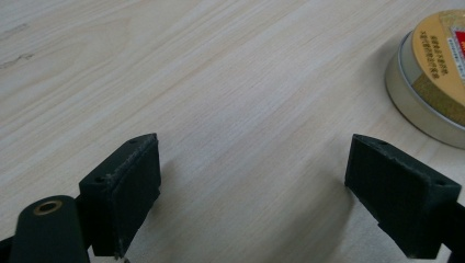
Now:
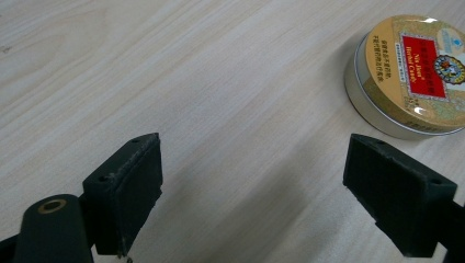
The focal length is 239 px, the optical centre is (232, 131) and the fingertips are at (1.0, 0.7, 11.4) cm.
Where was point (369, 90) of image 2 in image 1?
[421, 90]
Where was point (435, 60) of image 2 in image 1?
out of view
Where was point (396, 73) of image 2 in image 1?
[453, 70]
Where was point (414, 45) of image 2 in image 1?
out of view
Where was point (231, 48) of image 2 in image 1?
[257, 53]
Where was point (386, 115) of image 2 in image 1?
[447, 118]
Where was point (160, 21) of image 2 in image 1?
[183, 28]
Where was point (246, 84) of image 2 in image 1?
[274, 89]
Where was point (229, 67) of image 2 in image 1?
[255, 71]
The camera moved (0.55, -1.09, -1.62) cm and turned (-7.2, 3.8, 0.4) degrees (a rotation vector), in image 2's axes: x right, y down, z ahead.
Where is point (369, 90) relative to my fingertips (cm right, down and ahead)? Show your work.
Same point in image 1: (421, 90)
Lens distortion: small
Without the rotation = (421, 90) rotated by (7.2, -3.8, -0.4) degrees = (401, 60)
Disparity in x = 401 - 369 = 32 px
Pixels from centre = 401 - 232 = 169 px
Depth = (focal length * move right - pixels from centre * move ahead) / disparity = (239 * 0.55 - 169 * (-1.62)) / 32 = (131.45 - (-273.78)) / 32 = 405.23 / 32 = 12.7 cm
Right of the camera = (x - centre x) * depth / focal length = (369 - 232) * 12.7 / 239 = 7.3 cm
Down from the camera = (y - centre y) * depth / focal length = (90 - 131) * 12.7 / 239 = -2.2 cm
Offset = (right, down, depth) - fingertips = (7.3, -2.2, 12.7) - (1.0, 0.7, 11.4) = (6.3, -2.9, 1.3) cm
Between the fingers? no
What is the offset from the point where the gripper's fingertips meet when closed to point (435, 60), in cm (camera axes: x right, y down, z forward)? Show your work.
Same point in image 1: out of view, so can't triangulate
Estimated depth: about 12.6 cm
Right of the camera = (x - centre x) * depth / focal length = (435 - 232) * 12.6 / 239 = 10.7 cm
Down from the camera = (y - centre y) * depth / focal length = (60 - 131) * 12.6 / 239 = -3.7 cm
Offset = (right, down, depth) - fingertips = (10.7, -3.7, 12.6) - (1.0, 0.7, 11.4) = (9.7, -4.4, 1.2) cm
Between the fingers? no
